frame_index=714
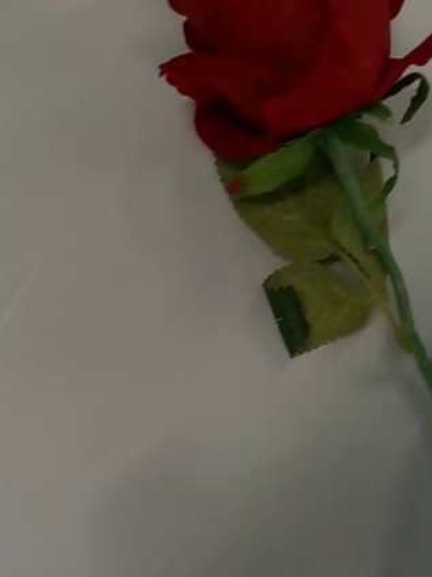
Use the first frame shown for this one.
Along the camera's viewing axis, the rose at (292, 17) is 14 cm out.
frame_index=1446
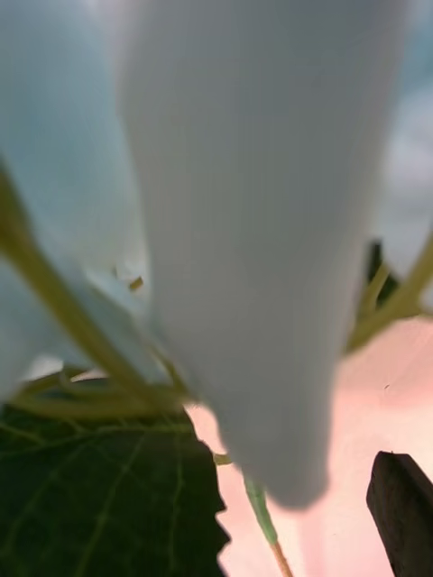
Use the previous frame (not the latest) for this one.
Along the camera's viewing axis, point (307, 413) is 20 cm out.
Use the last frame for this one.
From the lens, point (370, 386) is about 13 cm away.
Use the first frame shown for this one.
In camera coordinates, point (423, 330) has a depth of 21 cm.
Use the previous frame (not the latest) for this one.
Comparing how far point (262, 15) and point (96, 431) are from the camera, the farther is point (96, 431).
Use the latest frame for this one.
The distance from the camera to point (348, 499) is 14 cm.
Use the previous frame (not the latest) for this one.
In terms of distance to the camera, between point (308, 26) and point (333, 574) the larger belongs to point (333, 574).
